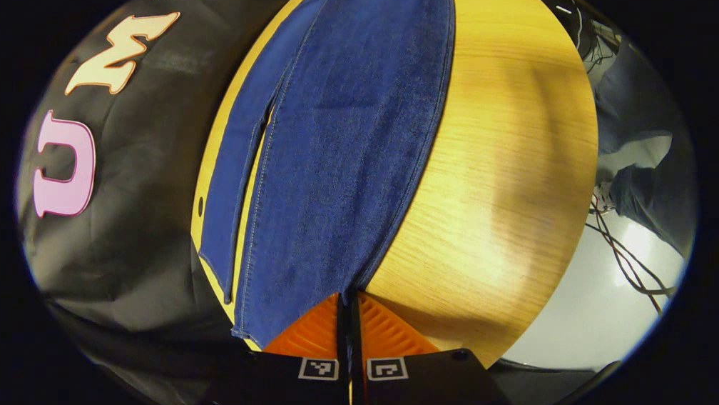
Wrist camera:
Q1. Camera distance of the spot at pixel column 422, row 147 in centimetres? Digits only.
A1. 11.0

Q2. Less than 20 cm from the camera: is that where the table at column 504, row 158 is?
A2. Yep.

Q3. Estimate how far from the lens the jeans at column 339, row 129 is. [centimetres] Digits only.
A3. 14.9

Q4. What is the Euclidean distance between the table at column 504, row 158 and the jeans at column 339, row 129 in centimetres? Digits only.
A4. 10.7

